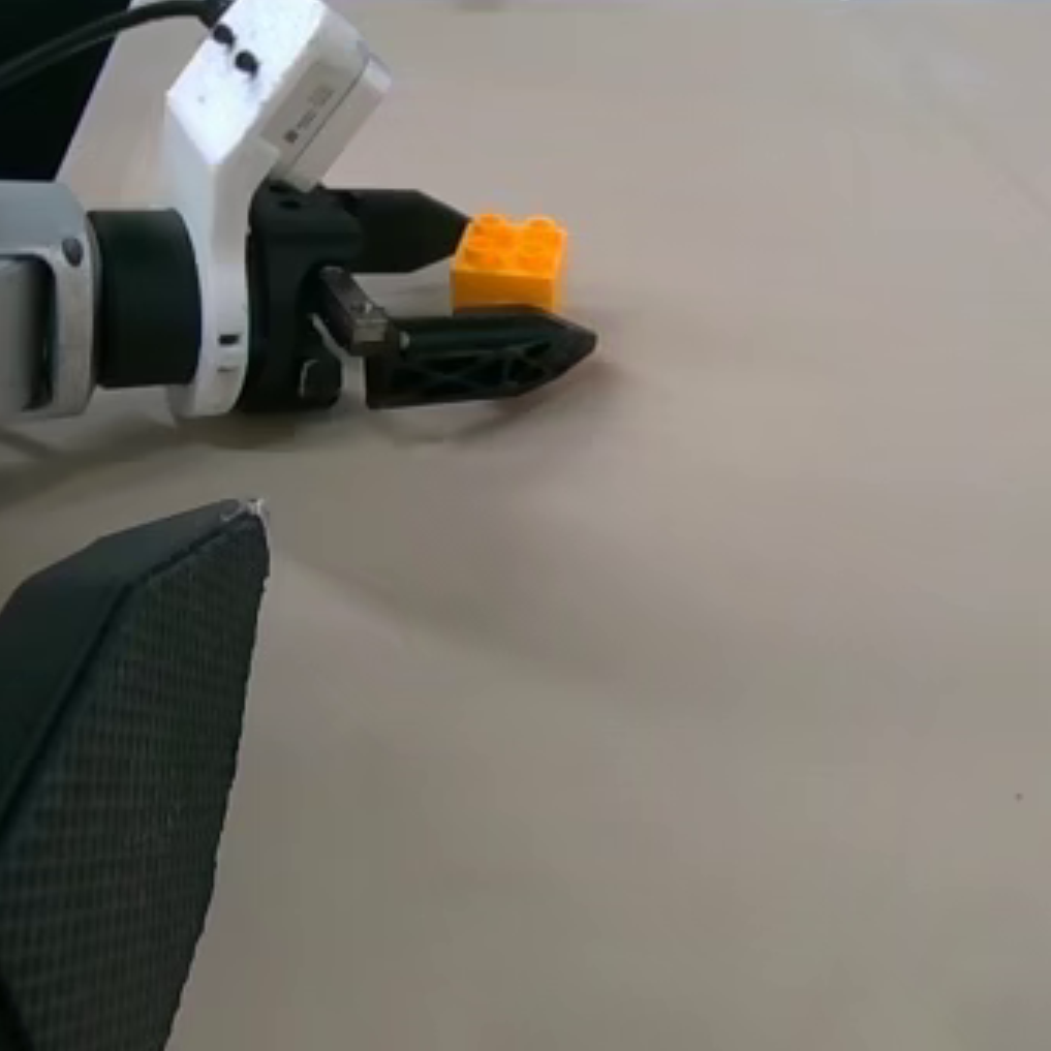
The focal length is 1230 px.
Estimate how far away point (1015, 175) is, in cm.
50.4
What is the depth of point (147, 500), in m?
0.318
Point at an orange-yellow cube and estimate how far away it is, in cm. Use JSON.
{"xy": [506, 258], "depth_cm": 36.9}
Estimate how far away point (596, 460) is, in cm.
34.0
